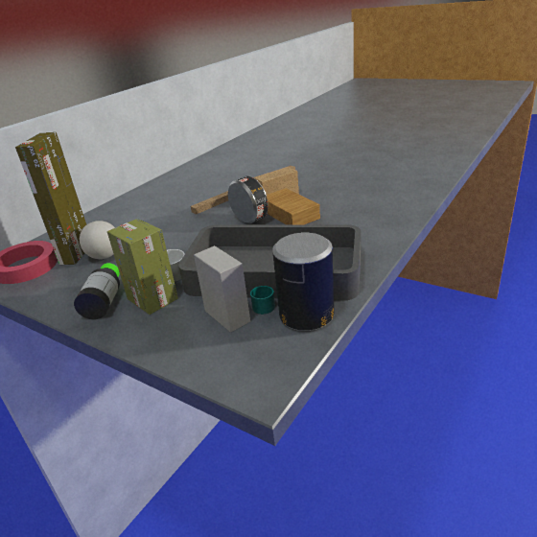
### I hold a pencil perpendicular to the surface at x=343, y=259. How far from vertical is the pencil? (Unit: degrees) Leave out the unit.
0

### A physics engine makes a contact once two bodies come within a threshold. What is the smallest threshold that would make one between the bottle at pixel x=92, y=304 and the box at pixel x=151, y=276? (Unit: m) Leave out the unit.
0.012

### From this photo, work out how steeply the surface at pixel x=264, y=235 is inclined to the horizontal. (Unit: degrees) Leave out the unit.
90

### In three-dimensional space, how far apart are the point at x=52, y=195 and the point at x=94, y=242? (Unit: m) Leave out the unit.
0.098

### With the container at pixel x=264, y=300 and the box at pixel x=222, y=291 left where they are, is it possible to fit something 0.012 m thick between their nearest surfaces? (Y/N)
Y

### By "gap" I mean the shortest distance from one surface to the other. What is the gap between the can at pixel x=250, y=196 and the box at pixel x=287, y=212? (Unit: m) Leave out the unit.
0.016

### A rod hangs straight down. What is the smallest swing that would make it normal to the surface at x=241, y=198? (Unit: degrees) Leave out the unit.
90

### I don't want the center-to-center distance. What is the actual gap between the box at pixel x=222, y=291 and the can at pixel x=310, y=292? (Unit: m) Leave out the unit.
0.040

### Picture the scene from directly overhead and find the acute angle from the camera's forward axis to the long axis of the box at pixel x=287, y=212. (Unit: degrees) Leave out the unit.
29

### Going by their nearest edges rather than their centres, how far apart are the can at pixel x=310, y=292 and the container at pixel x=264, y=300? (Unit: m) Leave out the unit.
0.011

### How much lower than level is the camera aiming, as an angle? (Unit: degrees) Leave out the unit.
31

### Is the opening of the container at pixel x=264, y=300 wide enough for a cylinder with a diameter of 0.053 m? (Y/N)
N

